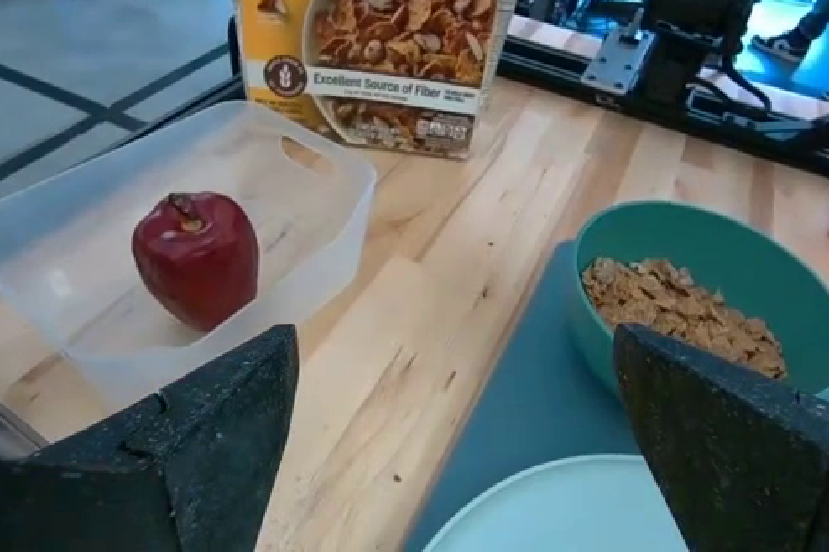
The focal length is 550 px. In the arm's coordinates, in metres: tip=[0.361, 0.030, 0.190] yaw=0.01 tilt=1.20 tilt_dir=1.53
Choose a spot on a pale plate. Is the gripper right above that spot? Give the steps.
Pale plate: at (571, 510)
Going straight down, the gripper lands: below the picture
Error right in the picture ~ 0.090 m
Error up in the picture ~ 0.046 m
Picture right, in the arm's axes = (cos(yaw), sin(yaw)) = (cos(0.01), sin(0.01)) = (1.000, 0.010)
Picture up, in the arm's axes = (-sin(yaw), cos(yaw)) = (-0.010, 1.000)
Move = error right * picture right + error up * picture up = 0.090 * (1.000, 0.010) + 0.046 * (-0.010, 1.000) = (0.090, 0.047) m
New position = tip + move = (0.361, 0.030) + (0.090, 0.047) = (0.451, 0.077) m
Length of the move = sqrt(0.090**2 + 0.047**2) = 0.102 m
Lined up (within 0.02 m)? 0.102 >= 0.02, so no
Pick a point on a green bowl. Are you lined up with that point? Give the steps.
Green bowl: at (797, 291)
Going straight down, the gripper lands: below the picture
Error right in the picture ~ 0.236 m
Error up in the picture ~ 0.158 m
Picture right, in the arm's axes = (cos(yaw), sin(yaw)) = (cos(0.01), sin(0.01)) = (1.000, 0.010)
Picture up, in the arm's axes = (-sin(yaw), cos(yaw)) = (-0.010, 1.000)
Move = error right * picture right + error up * picture up = 0.236 * (1.000, 0.010) + 0.158 * (-0.010, 1.000) = (0.234, 0.160) m
New position = tip + move = (0.361, 0.030) + (0.234, 0.160) = (0.595, 0.190) m
Length of the move = sqrt(0.234**2 + 0.160**2) = 0.283 m
Lined up (within 0.02 m)? 0.283 >= 0.02, so no
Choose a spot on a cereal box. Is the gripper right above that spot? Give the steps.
Cereal box: at (368, 41)
Going straight down, the gripper lands: below the picture
Error right in the picture ~ -0.035 m
Error up in the picture ~ 0.376 m
Picture right, in the arm's axes = (cos(yaw), sin(yaw)) = (cos(0.01), sin(0.01)) = (1.000, 0.010)
Picture up, in the arm's axes = (-sin(yaw), cos(yaw)) = (-0.010, 1.000)
Move = error right * picture right + error up * picture up = -0.035 * (1.000, 0.010) + 0.376 * (-0.010, 1.000) = (-0.039, 0.376) m
New position = tip + move = (0.361, 0.030) + (-0.039, 0.376) = (0.322, 0.406) m
Length of the move = sqrt((-0.039)**2 + 0.376**2) = 0.378 m
Lined up (within 0.02 m)? 0.378 >= 0.02, so no
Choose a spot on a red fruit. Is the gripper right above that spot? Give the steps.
Red fruit: at (195, 257)
Going straight down, the gripper lands: below the picture
Error right in the picture ~ -0.107 m
Error up in the picture ~ 0.136 m
Picture right, in the arm's axes = (cos(yaw), sin(yaw)) = (cos(0.01), sin(0.01)) = (1.000, 0.010)
Picture up, in the arm's axes = (-sin(yaw), cos(yaw)) = (-0.010, 1.000)
Move = error right * picture right + error up * picture up = -0.107 * (1.000, 0.010) + 0.136 * (-0.010, 1.000) = (-0.108, 0.135) m
New position = tip + move = (0.361, 0.030) + (-0.108, 0.135) = (0.253, 0.165) m
Length of the move = sqrt((-0.108)**2 + 0.135**2) = 0.173 m
Lined up (within 0.02 m)? 0.173 >= 0.02, so no
